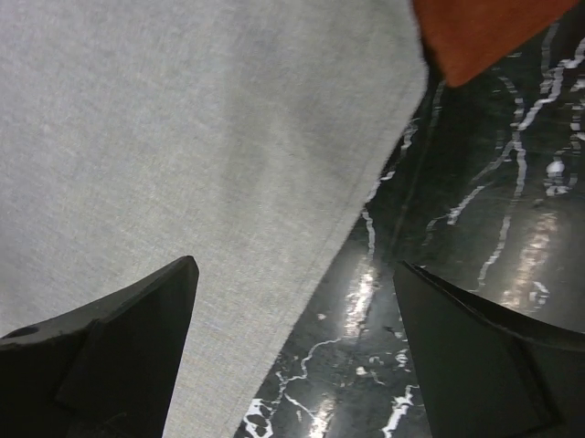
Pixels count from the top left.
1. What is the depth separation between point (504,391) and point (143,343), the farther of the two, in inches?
1.1 inches
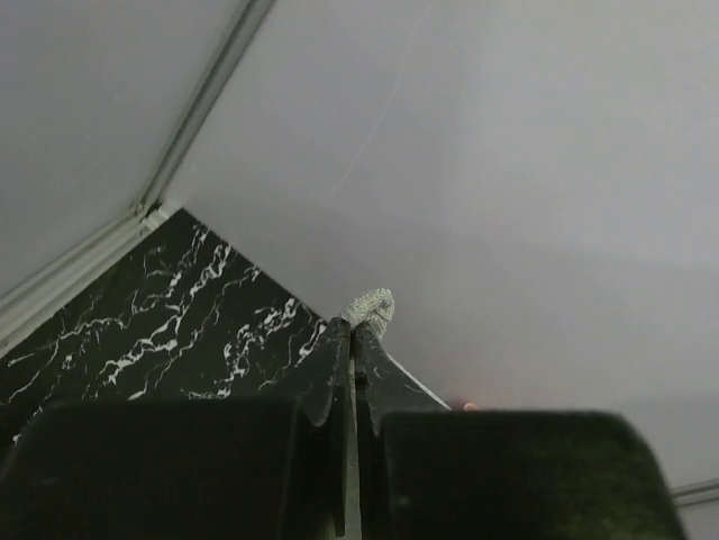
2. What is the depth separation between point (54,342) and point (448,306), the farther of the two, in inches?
9.1 inches
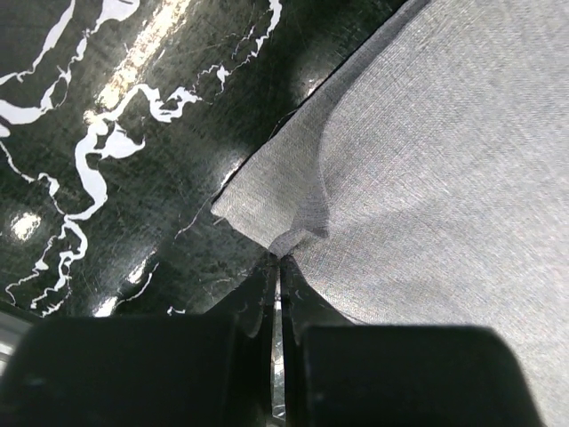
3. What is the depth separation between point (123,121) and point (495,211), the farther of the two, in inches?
1.5 inches
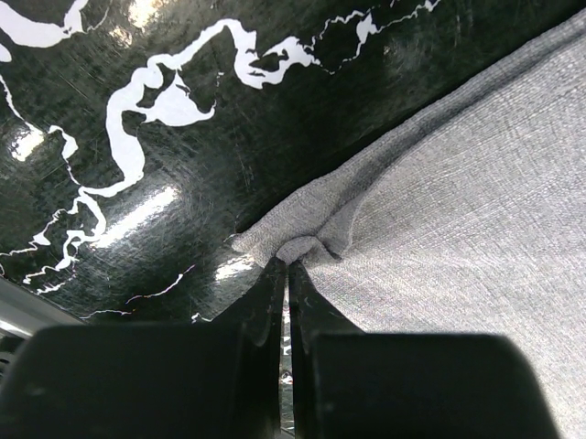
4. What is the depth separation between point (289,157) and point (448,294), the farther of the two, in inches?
1.6 inches
